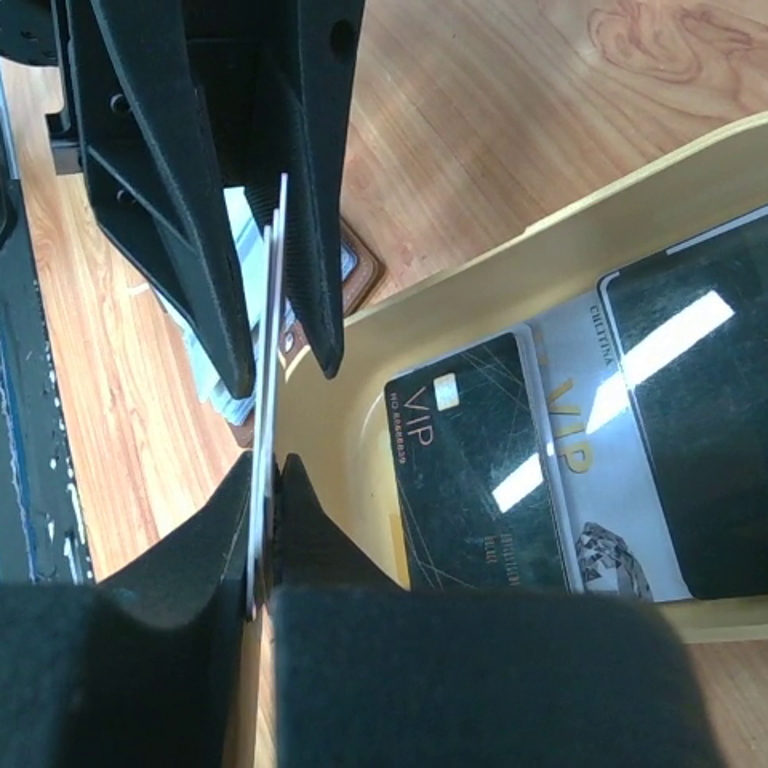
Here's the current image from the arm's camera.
Operator: How far is the pale VIP card at [608, 511] from the end effector fingertips? (Unit: centimetres) No need to be exact. Reply in plain English.
Robot: Straight-line range from the fingertips to the pale VIP card at [608, 511]: 10 cm.
